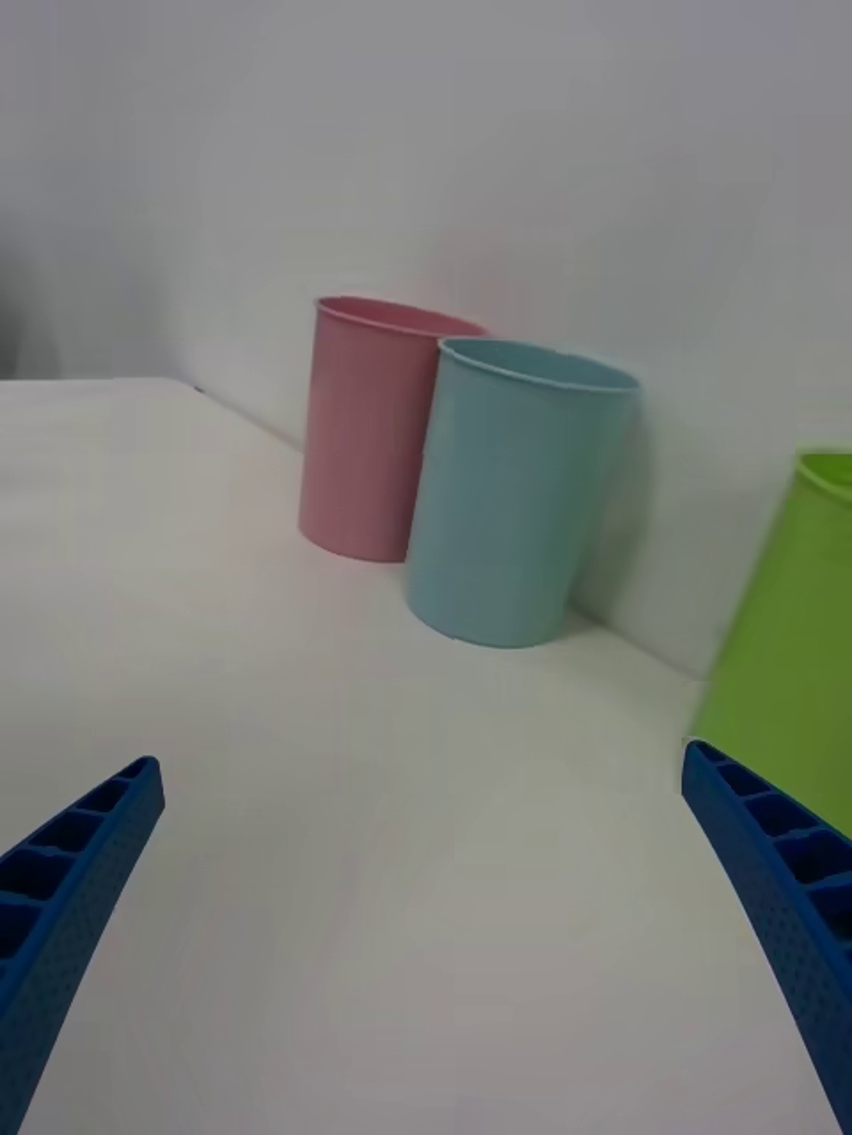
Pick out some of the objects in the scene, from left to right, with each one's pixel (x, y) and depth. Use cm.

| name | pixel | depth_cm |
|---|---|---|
| pink cup | [375, 362] | 59.0 |
| light blue cup | [522, 442] | 50.0 |
| green cup | [778, 701] | 39.6 |

